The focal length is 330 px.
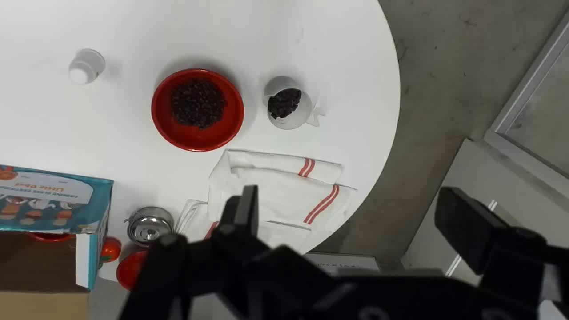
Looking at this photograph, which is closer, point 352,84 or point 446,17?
point 352,84

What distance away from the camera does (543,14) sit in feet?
4.117

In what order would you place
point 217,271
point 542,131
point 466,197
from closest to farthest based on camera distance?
1. point 217,271
2. point 466,197
3. point 542,131

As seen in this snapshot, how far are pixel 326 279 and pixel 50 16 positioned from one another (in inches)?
24.43

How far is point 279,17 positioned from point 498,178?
116.8cm

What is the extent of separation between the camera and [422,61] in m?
1.277

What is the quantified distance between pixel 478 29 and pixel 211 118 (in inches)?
45.69

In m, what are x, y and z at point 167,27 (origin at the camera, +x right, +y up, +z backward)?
(-0.194, 0.222, -0.544)

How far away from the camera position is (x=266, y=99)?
55.5cm

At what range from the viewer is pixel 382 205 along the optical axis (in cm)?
164.3

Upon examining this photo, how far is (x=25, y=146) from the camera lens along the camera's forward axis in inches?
24.20

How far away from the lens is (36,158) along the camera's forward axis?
0.630m

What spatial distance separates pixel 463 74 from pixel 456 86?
0.051 metres

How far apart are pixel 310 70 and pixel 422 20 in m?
0.820

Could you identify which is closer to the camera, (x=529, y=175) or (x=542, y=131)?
(x=529, y=175)

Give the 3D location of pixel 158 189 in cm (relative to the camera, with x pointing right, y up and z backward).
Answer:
(-27.7, -6.4, -71.6)

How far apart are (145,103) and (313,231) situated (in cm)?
46.9

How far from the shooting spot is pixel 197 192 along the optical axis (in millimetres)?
737

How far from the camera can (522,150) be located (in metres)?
1.283

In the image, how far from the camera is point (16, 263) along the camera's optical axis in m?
0.647

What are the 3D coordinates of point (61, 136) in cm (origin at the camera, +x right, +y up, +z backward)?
(-42.0, 4.6, -61.6)

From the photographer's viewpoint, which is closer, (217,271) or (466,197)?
(217,271)

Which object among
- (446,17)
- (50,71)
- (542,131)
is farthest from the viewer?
(542,131)
